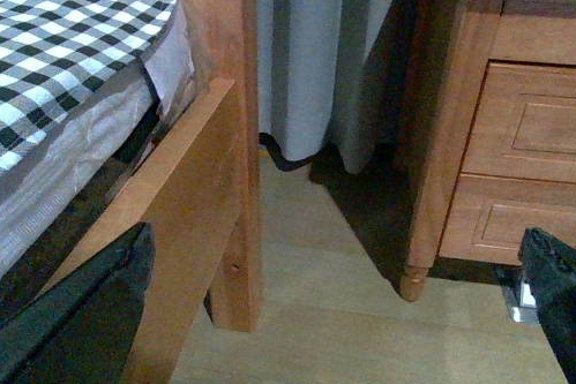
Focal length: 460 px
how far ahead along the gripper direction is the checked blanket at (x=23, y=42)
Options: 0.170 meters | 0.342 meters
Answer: 0.170 meters
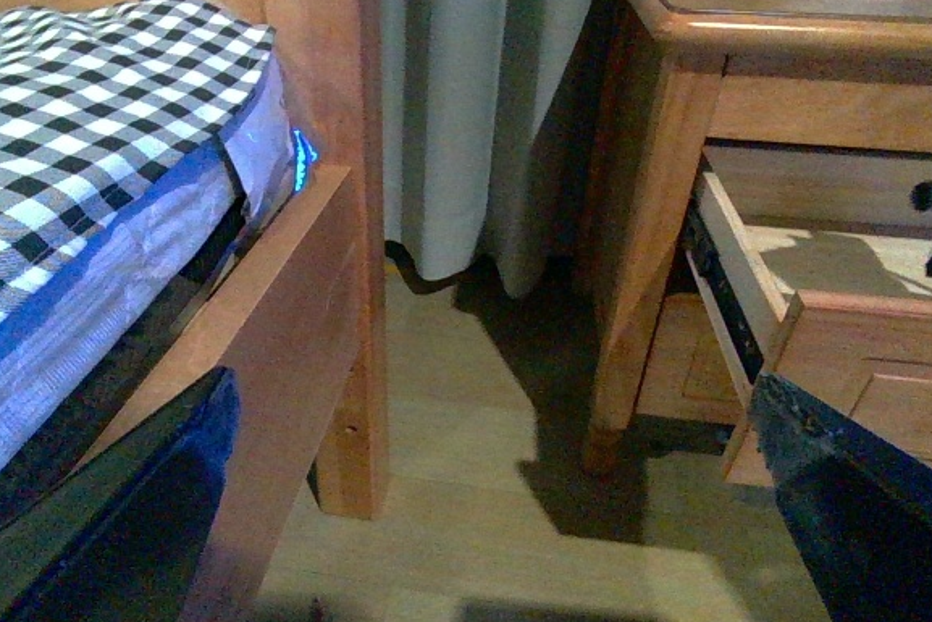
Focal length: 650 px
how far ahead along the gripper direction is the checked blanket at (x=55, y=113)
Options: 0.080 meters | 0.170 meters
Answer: 0.170 meters
